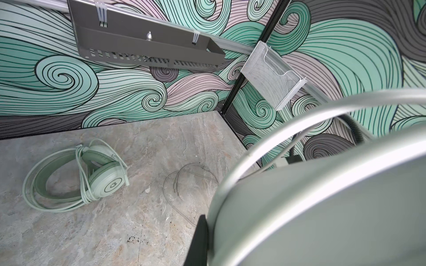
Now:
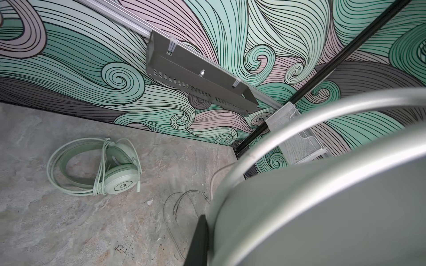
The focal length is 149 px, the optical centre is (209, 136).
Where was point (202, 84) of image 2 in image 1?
[156, 50]
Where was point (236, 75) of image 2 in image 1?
[193, 28]
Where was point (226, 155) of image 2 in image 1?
[213, 121]
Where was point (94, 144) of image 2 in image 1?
[66, 155]
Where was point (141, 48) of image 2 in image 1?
[66, 28]
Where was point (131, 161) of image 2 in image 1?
[111, 159]
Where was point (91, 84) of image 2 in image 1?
[32, 93]
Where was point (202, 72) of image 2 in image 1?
[149, 35]
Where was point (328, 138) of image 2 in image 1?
[305, 67]
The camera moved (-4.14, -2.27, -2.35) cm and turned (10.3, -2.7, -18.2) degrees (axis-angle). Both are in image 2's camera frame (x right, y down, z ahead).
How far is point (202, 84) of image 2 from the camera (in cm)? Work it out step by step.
Same point in image 1: (156, 50)
Lens distortion: small, but non-square pixels can throw off triangulation
Estimated depth: about 43.6 cm
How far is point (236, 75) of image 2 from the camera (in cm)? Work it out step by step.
Same point in image 1: (193, 28)
Lens distortion: small, but non-square pixels can throw off triangulation
Estimated depth: about 61.7 cm
